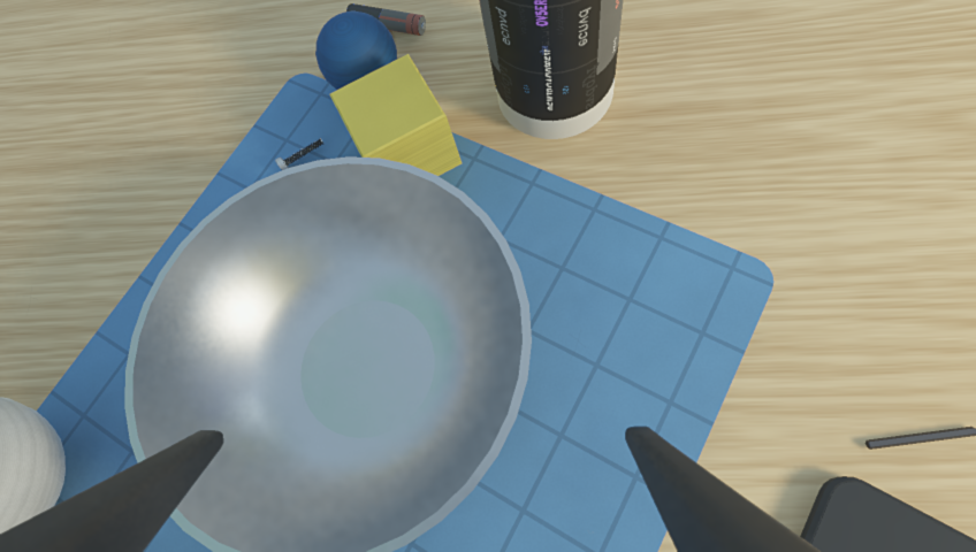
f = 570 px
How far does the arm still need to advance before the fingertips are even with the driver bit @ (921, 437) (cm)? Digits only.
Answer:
6.8
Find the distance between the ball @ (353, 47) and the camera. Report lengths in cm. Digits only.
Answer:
26.7
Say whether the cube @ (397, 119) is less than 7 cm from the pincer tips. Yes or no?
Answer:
No
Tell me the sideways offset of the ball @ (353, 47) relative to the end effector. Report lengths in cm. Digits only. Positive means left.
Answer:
4.4
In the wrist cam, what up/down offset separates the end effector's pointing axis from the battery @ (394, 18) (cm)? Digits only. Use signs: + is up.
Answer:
14.5
